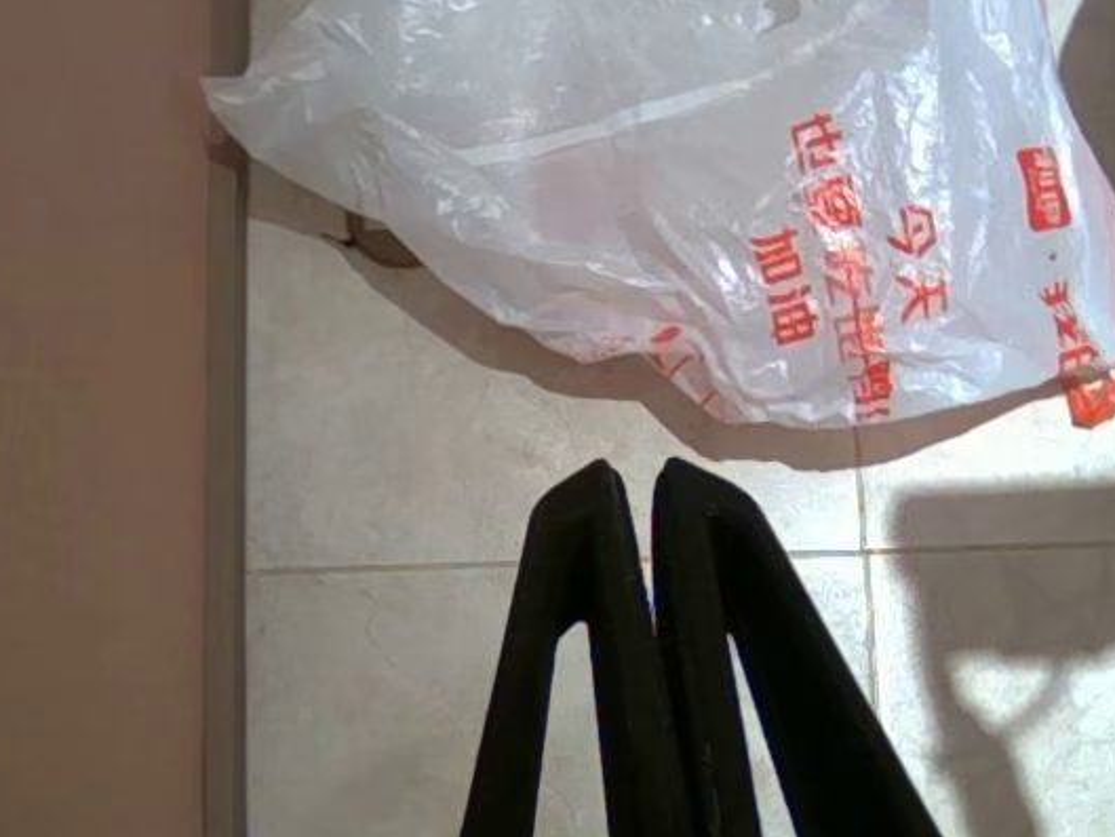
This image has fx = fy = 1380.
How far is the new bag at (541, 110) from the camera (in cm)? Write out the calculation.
True span ≈ 37.7 cm
Edge pixels: (211, 110), (1065, 110)
Span in the image = 1065 - 211 = 854 px
Distance from the camera = focal length × true span / span in the image = 1380 × 37.7 / 854 = 60.9 cm
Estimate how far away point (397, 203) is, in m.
0.62
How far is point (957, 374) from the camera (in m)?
0.58
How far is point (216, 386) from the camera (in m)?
0.65
